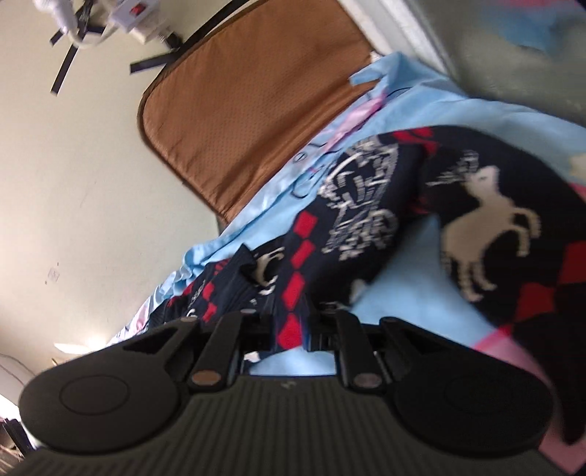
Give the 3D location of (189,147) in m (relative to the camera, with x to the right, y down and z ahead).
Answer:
(-0.144, -0.132, 0.374)

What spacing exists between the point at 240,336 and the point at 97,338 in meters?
0.676

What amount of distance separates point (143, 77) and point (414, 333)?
1.469 feet

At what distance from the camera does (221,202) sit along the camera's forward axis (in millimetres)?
431

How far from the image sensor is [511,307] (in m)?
0.091

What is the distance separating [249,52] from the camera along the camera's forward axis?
1.076ft

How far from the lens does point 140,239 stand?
444 mm

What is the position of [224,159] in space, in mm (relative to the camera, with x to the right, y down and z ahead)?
(-94, -115, 395)

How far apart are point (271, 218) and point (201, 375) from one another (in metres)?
0.267

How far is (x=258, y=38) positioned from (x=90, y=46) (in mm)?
277

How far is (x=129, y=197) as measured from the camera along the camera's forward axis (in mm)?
404

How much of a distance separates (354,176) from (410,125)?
107mm

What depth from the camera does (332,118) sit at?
384 mm

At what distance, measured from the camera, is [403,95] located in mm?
259

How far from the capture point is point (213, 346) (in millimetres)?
70

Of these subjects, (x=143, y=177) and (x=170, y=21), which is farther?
(x=143, y=177)

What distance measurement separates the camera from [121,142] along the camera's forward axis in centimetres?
35.9

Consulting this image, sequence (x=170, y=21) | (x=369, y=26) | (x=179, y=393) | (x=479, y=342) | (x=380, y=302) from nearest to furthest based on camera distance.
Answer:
(x=179, y=393), (x=479, y=342), (x=380, y=302), (x=170, y=21), (x=369, y=26)

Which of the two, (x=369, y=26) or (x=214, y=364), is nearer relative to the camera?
(x=214, y=364)

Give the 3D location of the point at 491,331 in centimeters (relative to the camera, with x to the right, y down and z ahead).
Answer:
(9.6, 4.5, 9.6)

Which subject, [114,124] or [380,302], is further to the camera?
[114,124]

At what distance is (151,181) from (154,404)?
0.424 meters

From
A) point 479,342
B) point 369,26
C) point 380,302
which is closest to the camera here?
point 479,342
